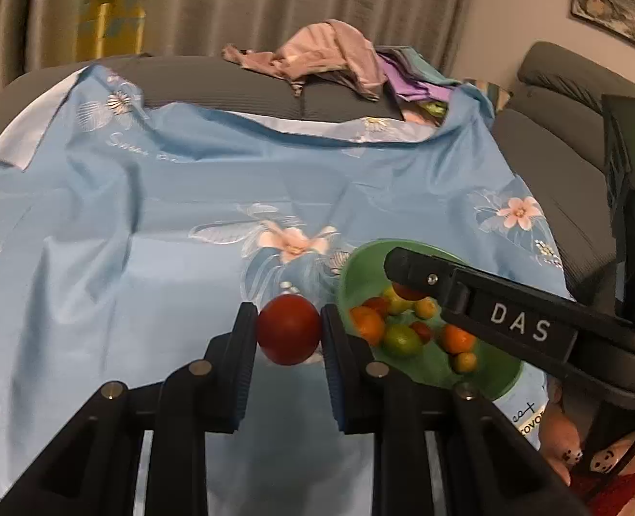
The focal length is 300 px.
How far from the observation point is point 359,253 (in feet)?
0.956

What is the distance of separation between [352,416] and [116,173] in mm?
440

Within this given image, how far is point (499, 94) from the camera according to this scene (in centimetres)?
83.6

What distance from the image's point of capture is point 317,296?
0.316m

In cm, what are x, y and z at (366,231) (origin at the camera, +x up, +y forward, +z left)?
(4.1, 46.5, -7.8)

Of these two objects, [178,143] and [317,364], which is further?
[178,143]

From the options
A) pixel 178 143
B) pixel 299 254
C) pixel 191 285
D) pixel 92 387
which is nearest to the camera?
pixel 92 387

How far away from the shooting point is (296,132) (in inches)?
22.69

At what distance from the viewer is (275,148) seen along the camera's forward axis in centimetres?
60.1

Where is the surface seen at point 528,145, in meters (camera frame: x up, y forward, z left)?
(0.310, 0.656, -0.625)

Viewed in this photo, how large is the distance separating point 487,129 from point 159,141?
32.77 inches

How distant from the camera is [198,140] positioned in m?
0.511

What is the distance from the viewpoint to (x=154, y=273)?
29.3 centimetres

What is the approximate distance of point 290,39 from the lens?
0.556 metres

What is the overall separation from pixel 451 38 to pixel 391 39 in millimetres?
361

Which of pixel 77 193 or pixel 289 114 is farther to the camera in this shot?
pixel 289 114

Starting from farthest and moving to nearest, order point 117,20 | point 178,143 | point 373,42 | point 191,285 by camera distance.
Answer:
point 373,42 > point 117,20 > point 178,143 > point 191,285

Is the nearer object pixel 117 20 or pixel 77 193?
pixel 77 193

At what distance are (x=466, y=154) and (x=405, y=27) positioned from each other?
81.4 centimetres

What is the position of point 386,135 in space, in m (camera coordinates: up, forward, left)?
(0.273, 0.616, -0.160)

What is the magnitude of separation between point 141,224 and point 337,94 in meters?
0.522

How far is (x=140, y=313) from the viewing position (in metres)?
0.256

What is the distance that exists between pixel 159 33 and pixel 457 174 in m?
1.012
